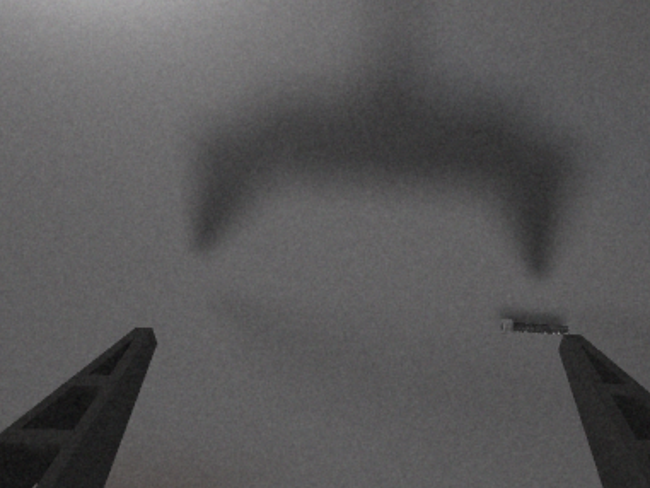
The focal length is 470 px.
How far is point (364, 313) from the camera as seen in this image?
0.147 m

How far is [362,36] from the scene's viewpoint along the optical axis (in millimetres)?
99

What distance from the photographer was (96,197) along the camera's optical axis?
134mm

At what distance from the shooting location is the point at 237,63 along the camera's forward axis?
10.6 centimetres

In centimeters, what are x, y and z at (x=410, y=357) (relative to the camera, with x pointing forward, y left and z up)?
(15.6, -2.9, -3.6)

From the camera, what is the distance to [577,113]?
102mm

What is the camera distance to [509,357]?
150 millimetres

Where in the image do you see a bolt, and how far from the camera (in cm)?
[531,328], 13.8 cm

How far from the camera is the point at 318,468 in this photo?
0.655 feet

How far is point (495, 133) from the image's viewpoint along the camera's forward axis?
0.108 metres

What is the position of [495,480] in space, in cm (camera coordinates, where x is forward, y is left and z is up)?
(19.1, -6.9, -9.2)
